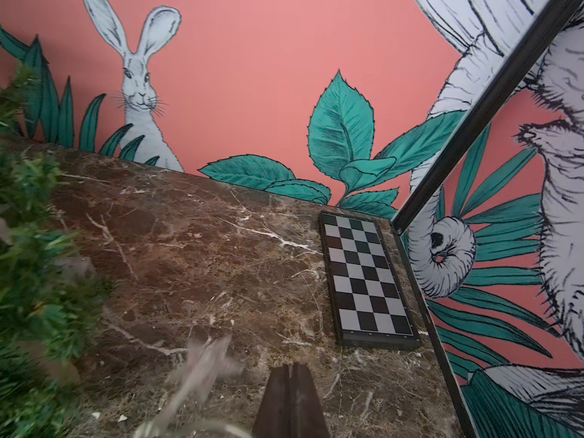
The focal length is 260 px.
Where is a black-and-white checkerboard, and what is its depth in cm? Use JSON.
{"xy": [371, 312], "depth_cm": 43.7}
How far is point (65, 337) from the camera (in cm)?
15.4
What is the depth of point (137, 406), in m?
0.301
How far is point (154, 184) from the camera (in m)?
0.550
